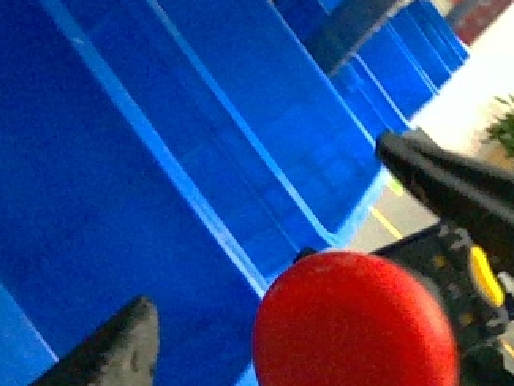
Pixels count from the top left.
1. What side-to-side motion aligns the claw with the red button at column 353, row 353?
right by 3 mm
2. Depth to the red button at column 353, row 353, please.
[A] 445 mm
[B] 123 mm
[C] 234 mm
[B] 123 mm
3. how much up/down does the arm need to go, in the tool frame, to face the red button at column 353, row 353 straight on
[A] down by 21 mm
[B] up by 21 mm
[A] down by 21 mm
